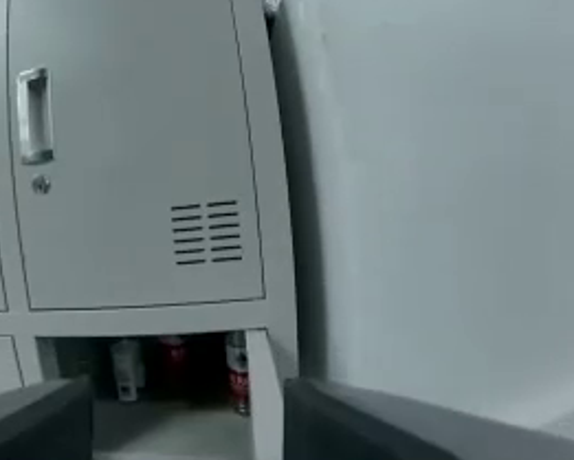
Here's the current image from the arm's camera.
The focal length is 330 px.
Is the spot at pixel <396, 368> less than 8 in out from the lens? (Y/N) N
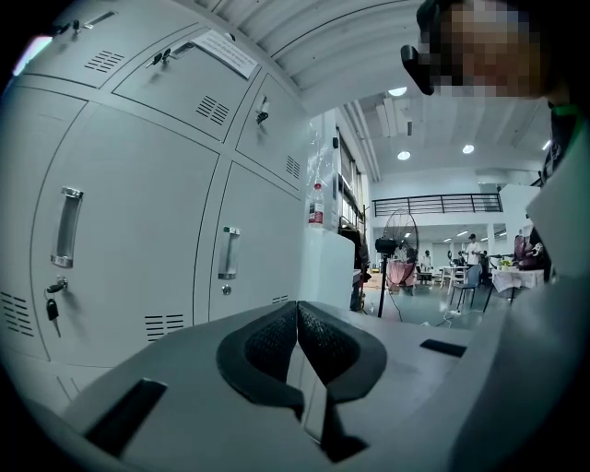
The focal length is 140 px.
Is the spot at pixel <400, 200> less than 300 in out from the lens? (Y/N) Y
